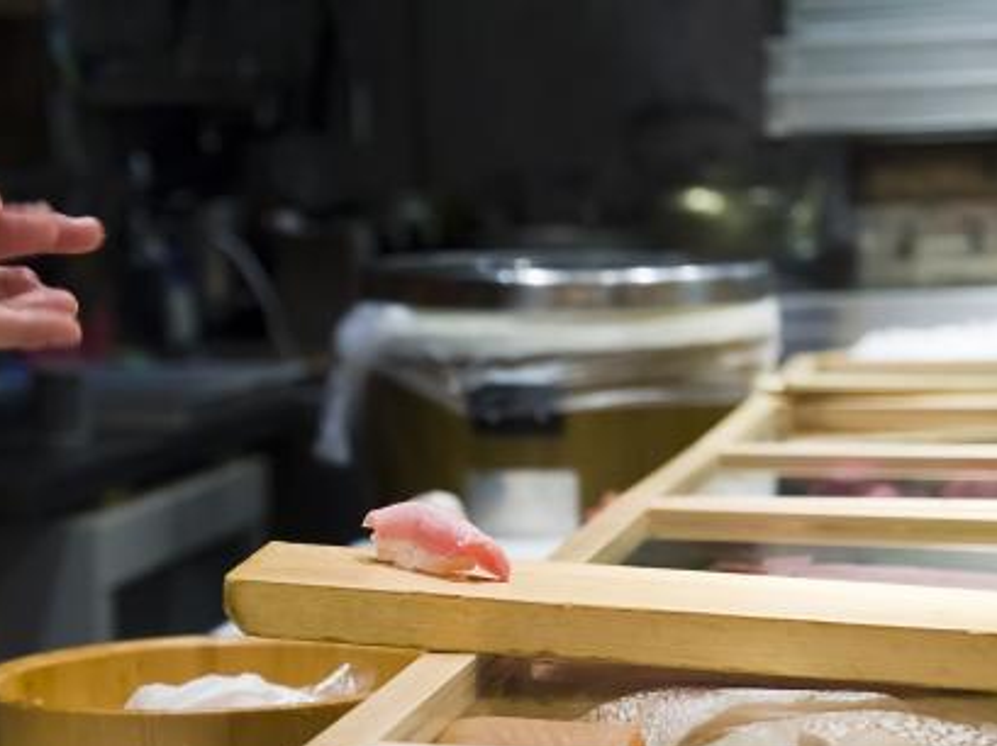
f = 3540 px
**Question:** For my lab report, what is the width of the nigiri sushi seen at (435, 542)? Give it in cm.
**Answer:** About 3.3 centimeters.

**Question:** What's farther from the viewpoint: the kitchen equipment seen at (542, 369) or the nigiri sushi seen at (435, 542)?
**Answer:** The kitchen equipment.

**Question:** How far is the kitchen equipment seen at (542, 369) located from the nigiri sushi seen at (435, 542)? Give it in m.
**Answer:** About 1.192 meters.

